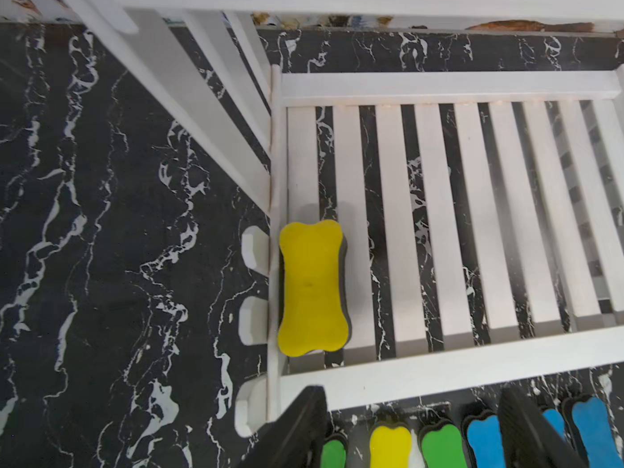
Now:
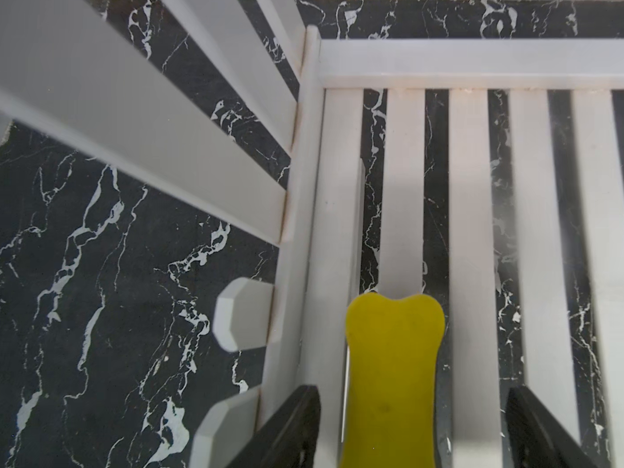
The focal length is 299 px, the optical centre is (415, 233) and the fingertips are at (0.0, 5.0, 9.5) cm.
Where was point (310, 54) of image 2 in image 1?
[276, 84]
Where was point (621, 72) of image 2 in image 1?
[481, 93]
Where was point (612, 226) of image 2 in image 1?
[482, 187]
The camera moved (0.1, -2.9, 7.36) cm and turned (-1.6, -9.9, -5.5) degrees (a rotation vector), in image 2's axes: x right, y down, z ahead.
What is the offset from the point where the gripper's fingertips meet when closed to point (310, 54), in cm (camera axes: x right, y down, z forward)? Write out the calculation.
In image 1: (276, 84)
Lens distortion: small
Without the rotation = (276, 84) rotated by (1.6, 9.9, 5.5) degrees = (347, 73)
Disparity in x = 347 - 310 = 37 px
Pixels from centre = 347 - 415 = -68 px
Depth = (focal length · move right - pixels from centre · move ahead) / disparity = (299 · 0.1 - (-68) · 7.36) / 37 = (29.9 - (-500.48)) / 37 = 530.38 / 37 = 14.3 cm
Right of the camera ≈ -5.0 cm
Down from the camera ≈ -8.0 cm
From the fingertips = (right, down, depth) - fingertips = (-5.0, -8.0, 14.3) - (0.0, 5.0, 9.5) = (-5.0, -13.0, 4.8) cm
Between the fingers? no
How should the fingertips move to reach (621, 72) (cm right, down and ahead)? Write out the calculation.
In image 1: (481, 93)
Lens distortion: small
Without the rotation = (481, 93) rotated by (1.6, 9.9, 5.5) degrees = (554, 84)
Disparity in x = 554 - 621 = -67 px
Pixels from centre = 554 - 415 = 139 px
Depth = (focal length · move right - pixels from centre · move ahead) / disparity = (299 · 0.1 - 139 · 7.36) / (-67) = (29.9 - 1023.04) / (-67) = -993.14 / (-67) = 14.8 cm
Right of the camera ≈ 10.3 cm
Down from the camera ≈ -7.5 cm
From the fingertips = (right, down, depth) - fingertips = (10.3, -7.5, 14.8) - (0.0, 5.0, 9.5) = (10.3, -12.5, 5.3) cm
Between the fingers? no
